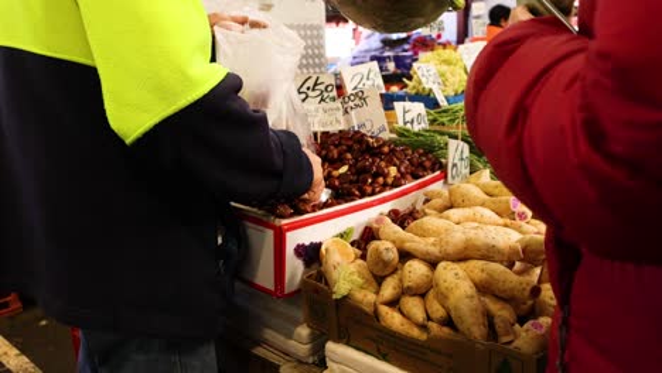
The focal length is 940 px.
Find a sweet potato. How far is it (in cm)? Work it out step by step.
Pixel: (446, 242)
Edge pixels: (374, 229), (521, 253)
Span in the image = √((521 − 374)² + (253 − 229)²) = 149 px
Physical span ≈ 27.2 cm
Depth = focal length × physical span ÷ span in the image = 940 × 27.2 ÷ 149 = 171.6 cm
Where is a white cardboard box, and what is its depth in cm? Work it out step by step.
Pixel: (311, 228)
Edge pixels: (239, 274), (443, 174)
Span in the image = √((443 − 239)² + (274 − 174)²) = 227 px
Physical span ≈ 43.5 cm
Depth = focal length × physical span ÷ span in the image = 940 × 43.5 ÷ 227 = 180.1 cm
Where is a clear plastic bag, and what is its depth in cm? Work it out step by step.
Pixel: (266, 69)
Edge pixels: (235, 9), (306, 144)
Span in the image = √((306 − 235)² + (144 − 9)²) = 153 px
Physical span ≈ 28.5 cm
Depth = focal length × physical span ÷ span in the image = 940 × 28.5 ÷ 153 = 175.1 cm
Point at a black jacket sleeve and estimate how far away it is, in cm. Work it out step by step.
Pixel: (229, 149)
Edge pixels: (157, 125), (311, 177)
Span in the image = √((311 − 157)² + (177 − 125)²) = 163 px
Physical span ≈ 25.8 cm
Depth = focal length × physical span ÷ span in the image = 940 × 25.8 ÷ 163 = 148.8 cm
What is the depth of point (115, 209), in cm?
152.0
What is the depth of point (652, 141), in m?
0.993
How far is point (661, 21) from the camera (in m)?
0.980
